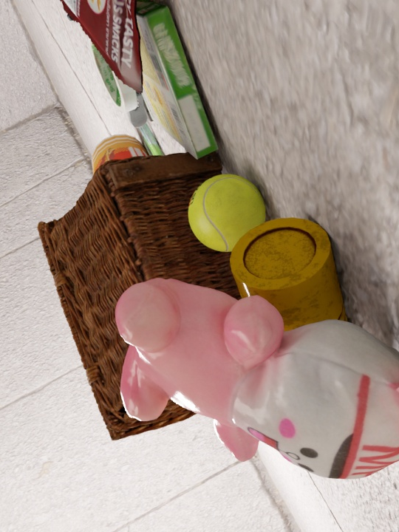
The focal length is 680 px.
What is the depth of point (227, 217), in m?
0.539
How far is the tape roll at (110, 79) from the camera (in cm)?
76.6
